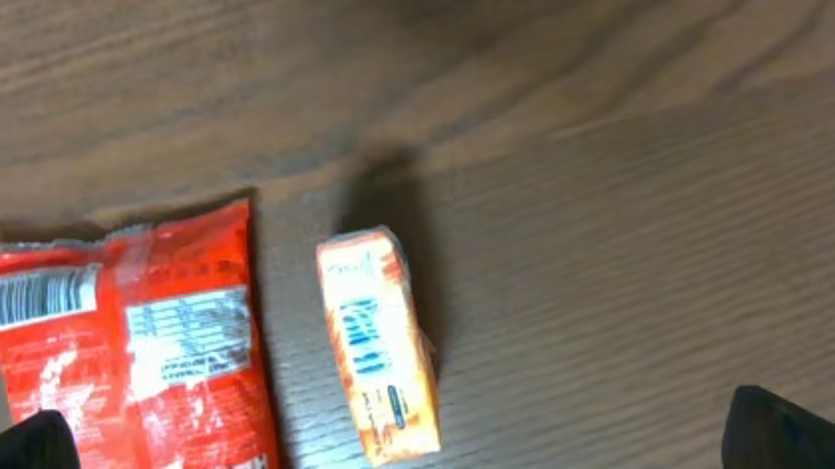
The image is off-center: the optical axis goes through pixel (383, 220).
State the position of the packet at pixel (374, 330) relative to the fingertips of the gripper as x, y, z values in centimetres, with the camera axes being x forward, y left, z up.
(11.3, 0.3, -0.1)

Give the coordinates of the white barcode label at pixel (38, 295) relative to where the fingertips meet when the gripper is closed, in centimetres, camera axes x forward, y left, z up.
(14.1, 12.6, 0.7)

